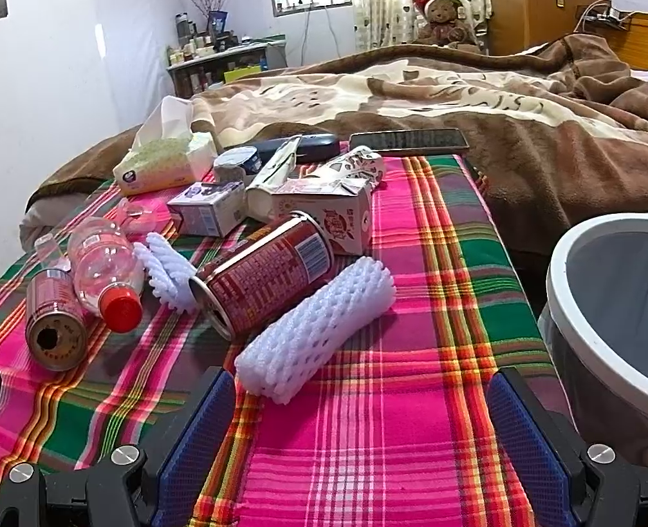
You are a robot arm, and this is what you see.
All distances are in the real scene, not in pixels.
Euclidean point (419,308)–point (564,89): 1319 mm
deeper of point (564,89) and point (504,314): Point (564,89)
point (419,308) range from camera: 247 mm
point (622,189) distance to camera: 580 mm
point (481,246) distance from viewpoint: 290 mm
farther from camera (point (568,390) vs point (605,297)): Point (605,297)
point (504,314) ↔ point (568,390) distance: 67 mm
line length point (481,246) to point (605,297): 137 mm
